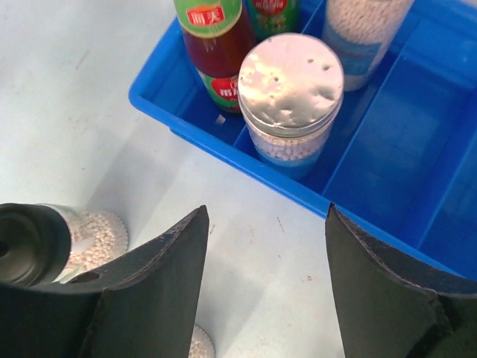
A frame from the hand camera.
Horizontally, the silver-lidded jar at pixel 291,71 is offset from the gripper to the right.
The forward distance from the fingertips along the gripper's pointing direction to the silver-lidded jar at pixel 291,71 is 72 mm.
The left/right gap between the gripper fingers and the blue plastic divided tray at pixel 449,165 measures 154 mm right.
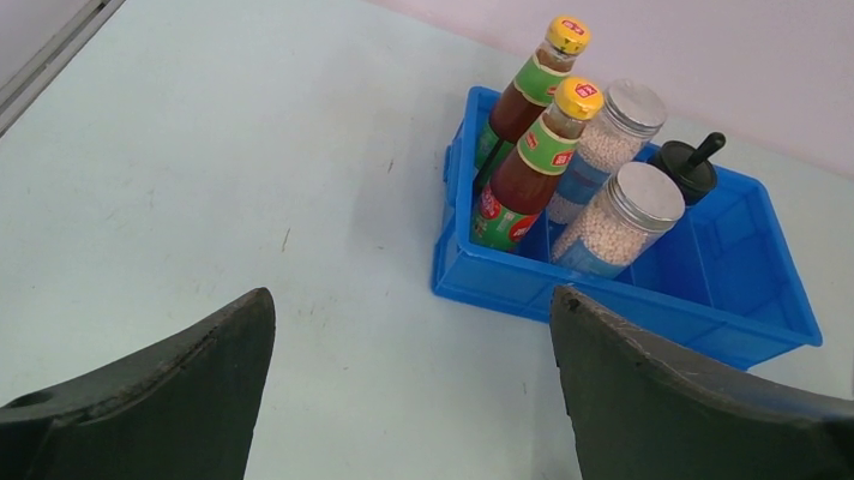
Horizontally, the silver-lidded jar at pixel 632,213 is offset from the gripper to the right.
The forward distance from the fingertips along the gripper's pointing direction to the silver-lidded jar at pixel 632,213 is 167 mm.
